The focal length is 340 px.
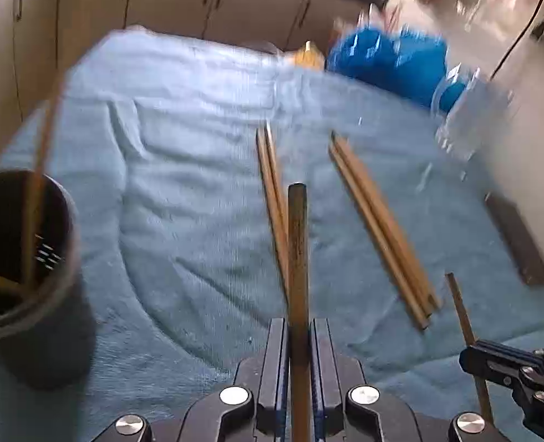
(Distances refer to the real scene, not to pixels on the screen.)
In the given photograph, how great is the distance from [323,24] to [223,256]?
1.384m

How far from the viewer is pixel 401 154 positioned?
456 millimetres

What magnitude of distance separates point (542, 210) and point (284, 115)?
0.526 meters

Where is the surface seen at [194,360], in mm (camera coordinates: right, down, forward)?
(-50, 87, 198)

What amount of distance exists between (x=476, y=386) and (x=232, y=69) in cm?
50.4

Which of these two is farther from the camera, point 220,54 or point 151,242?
point 220,54

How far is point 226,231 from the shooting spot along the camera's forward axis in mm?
274

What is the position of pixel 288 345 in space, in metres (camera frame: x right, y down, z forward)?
(0.005, 0.040, 0.106)

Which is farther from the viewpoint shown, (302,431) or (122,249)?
(122,249)

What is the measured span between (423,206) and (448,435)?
0.365 metres

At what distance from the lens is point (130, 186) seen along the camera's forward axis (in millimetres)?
273

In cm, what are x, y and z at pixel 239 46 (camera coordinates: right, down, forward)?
(-15.3, -77.2, 136.7)

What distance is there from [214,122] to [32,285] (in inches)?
10.92

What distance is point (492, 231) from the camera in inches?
16.08

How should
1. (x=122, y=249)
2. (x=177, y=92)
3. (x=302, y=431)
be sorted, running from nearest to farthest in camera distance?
(x=302, y=431)
(x=122, y=249)
(x=177, y=92)

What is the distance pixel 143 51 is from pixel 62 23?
122.2 centimetres

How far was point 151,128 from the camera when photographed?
33.1 cm

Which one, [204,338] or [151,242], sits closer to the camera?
[204,338]

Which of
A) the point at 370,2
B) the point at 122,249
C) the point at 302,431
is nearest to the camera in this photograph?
the point at 302,431

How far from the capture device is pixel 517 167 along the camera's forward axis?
582mm

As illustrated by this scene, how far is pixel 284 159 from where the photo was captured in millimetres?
361

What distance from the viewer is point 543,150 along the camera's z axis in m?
0.515

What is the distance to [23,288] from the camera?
0.132 meters
